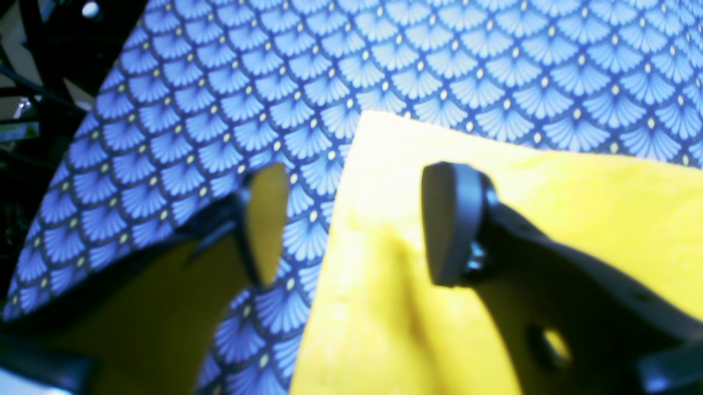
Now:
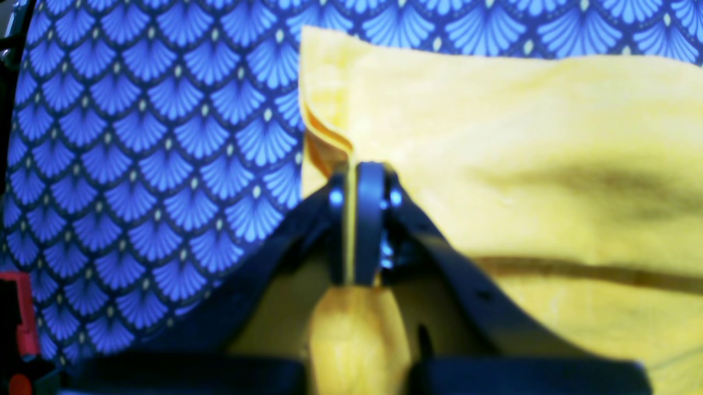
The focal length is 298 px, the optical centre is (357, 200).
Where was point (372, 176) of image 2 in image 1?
moved
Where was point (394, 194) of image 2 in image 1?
moved
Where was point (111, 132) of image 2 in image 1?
out of view
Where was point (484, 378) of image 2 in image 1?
on the gripper
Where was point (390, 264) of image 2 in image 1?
on the gripper
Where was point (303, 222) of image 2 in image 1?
on the gripper
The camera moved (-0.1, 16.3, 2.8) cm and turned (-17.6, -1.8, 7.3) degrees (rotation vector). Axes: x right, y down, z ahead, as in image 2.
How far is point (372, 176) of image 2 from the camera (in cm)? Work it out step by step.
In image 1: it moved, so can't triangulate
Depth ≈ 9.6 cm
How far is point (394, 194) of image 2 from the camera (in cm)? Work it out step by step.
In image 1: it moved, so can't triangulate
Depth ≈ 9.6 cm
